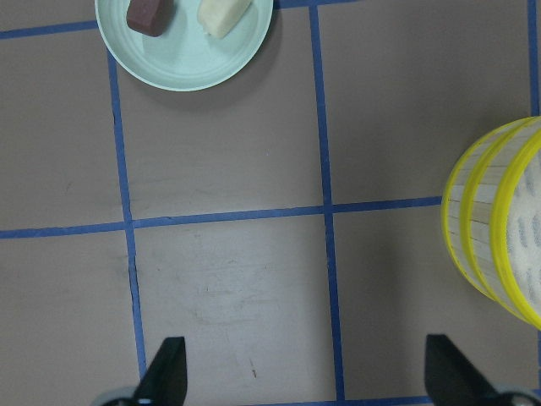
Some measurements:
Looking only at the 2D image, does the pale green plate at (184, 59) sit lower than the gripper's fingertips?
No.
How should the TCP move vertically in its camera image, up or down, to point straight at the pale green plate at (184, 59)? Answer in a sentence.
Nudge it up.
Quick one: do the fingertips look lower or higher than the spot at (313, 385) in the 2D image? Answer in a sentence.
The fingertips are higher in the 2D image.
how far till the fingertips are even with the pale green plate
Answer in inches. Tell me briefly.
The pale green plate: 12.4 in.
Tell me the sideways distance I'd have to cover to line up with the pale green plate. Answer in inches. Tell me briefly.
Maybe 4.5 in to the left.
